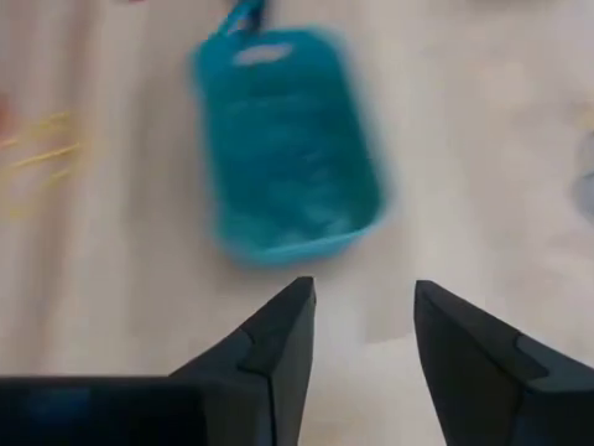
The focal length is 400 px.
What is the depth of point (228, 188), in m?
0.279
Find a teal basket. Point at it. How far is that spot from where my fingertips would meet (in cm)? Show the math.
Where the fingertips would meet: at (365, 295), depth: about 10.9 cm
Teal basket: at (295, 172), depth: about 29.4 cm
Forward = object depth - fingertip depth = 29.4 - 10.9 = 18.5 cm
Right of the fingertips: about -3.4 cm
Down from the fingertips: about -5.8 cm
Total distance = sqrt(forward^2 + right^2 + down^2) = sqrt(18.5^2 + (-3.4)^2 + (-5.8)^2) = 19.7 cm
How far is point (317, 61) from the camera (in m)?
0.287
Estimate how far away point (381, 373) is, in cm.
25.4
